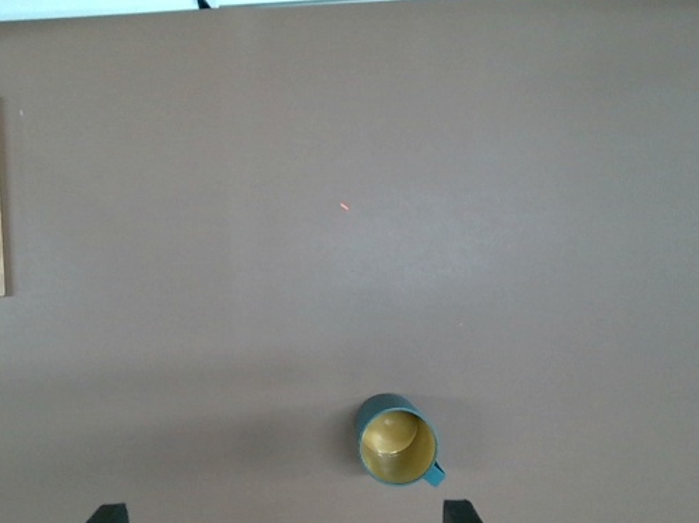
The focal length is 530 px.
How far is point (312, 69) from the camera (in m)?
0.616
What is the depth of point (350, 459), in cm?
63.5
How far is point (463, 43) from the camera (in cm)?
61.0
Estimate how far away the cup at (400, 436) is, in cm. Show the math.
Actual size ≈ 9.9 cm
Opposite edges: (400, 396), (400, 485)
Size in the image = 485 - 396 = 89 px
Depth = focal length * actual size / size in the image = 530 * 9.9 / 89 = 59.0 cm
